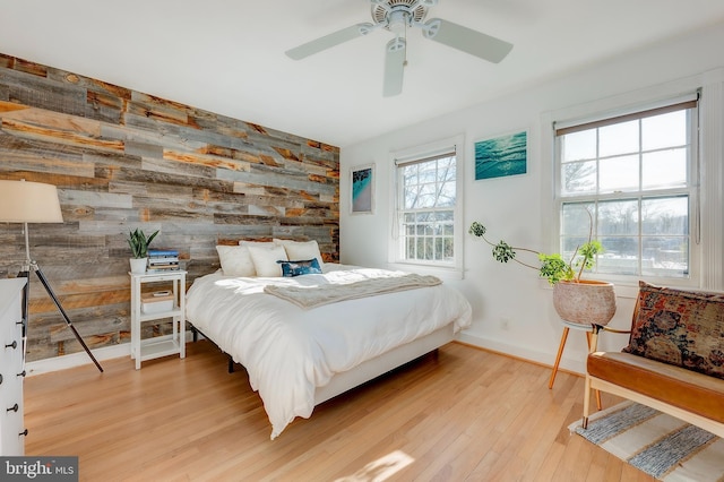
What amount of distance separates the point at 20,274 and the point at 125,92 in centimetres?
179

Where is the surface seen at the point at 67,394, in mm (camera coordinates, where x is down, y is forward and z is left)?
(1063, 2162, 2043)

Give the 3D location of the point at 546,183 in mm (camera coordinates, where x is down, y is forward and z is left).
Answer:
(-498, 2717, -1611)

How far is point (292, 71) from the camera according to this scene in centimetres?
256

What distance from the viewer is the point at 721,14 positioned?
191 centimetres

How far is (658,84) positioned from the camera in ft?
7.30

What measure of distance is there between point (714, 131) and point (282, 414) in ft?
10.4

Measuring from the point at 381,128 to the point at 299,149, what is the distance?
1143mm

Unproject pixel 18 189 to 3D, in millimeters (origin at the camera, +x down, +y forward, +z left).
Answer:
(-312, 1890, 2080)

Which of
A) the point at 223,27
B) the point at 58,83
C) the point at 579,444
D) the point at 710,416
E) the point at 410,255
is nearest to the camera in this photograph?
the point at 710,416

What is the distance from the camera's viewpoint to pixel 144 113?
2.97 m

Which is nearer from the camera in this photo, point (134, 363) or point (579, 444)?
point (579, 444)

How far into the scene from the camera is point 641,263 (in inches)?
92.4

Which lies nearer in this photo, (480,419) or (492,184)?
(480,419)

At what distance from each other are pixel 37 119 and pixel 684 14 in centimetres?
462

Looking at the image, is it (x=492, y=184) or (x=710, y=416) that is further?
(x=492, y=184)

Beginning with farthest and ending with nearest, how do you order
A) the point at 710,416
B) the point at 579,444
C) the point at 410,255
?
the point at 410,255 → the point at 579,444 → the point at 710,416

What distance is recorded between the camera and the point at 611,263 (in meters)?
2.48

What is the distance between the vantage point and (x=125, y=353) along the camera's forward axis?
287cm

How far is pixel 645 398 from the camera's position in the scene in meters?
1.56

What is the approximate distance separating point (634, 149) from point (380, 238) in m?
2.61

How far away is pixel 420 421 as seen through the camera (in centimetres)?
190

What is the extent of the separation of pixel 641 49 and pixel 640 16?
472 millimetres
